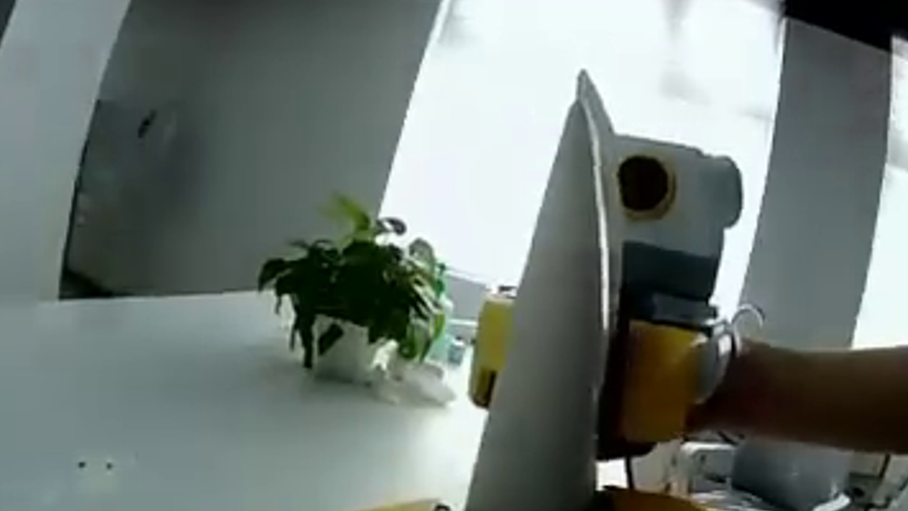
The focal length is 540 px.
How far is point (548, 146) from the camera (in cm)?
255.2
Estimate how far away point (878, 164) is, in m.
2.19
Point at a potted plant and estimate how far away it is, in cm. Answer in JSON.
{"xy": [364, 292], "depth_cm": 99.5}
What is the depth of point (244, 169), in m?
2.76
